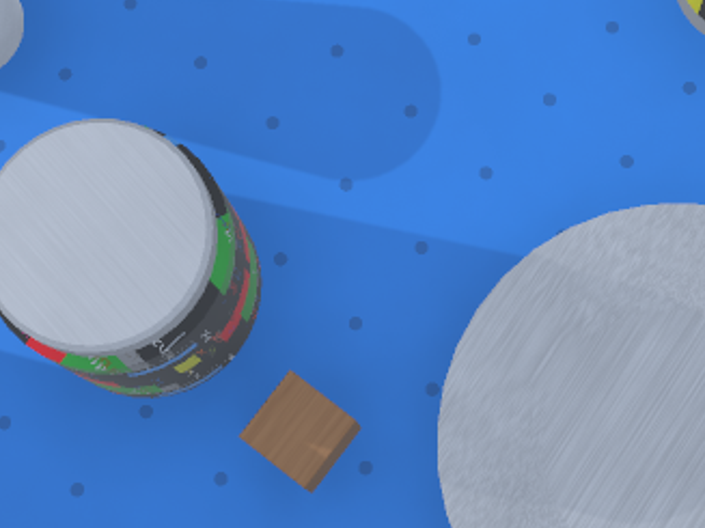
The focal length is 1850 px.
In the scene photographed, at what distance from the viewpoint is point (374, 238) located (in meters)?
0.726

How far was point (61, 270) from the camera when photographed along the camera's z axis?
61.5 cm

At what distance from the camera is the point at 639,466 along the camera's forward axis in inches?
27.49

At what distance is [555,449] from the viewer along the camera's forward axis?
702 mm

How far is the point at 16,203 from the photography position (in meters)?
0.620
